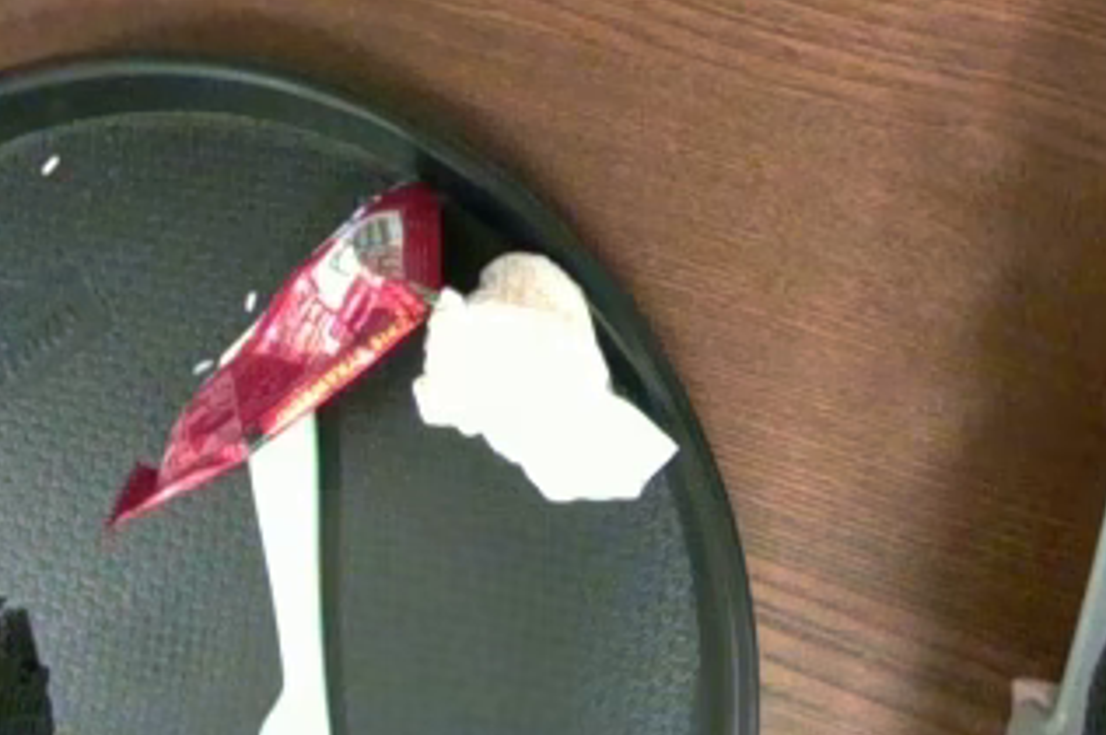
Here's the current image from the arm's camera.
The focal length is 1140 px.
**Question:** Is a small leftward camera yaw a good way to centre the red wrapper?
**Answer:** Yes

**Question:** Pulling the red wrapper toward the side edge of the photo it's closest to: left or right?
**Answer:** Left

